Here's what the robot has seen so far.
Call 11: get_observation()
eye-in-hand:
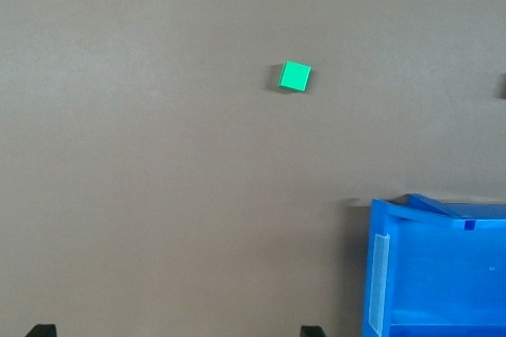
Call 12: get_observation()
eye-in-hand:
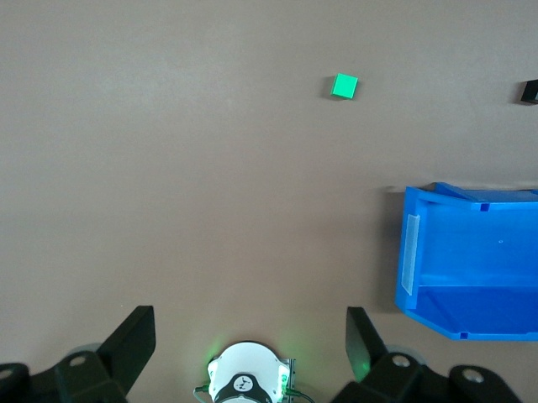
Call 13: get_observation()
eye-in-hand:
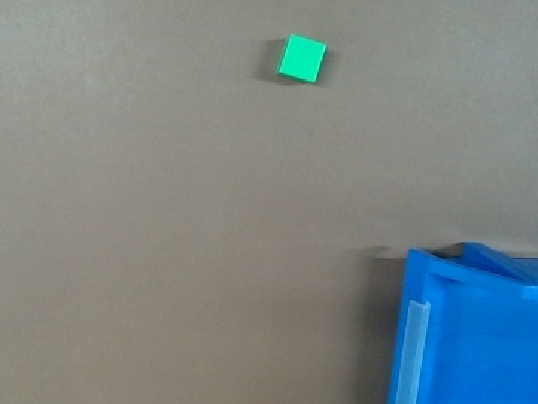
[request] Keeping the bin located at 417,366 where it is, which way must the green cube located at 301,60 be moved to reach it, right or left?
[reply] Right.
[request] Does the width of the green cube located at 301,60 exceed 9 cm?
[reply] No.
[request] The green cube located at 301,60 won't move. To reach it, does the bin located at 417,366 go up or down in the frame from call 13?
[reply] Up.
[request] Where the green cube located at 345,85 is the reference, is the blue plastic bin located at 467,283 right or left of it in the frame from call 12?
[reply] Right.
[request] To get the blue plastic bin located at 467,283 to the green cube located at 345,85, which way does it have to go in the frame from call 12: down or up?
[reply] Up.
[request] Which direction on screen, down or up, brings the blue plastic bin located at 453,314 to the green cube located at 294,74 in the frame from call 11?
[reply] Up.
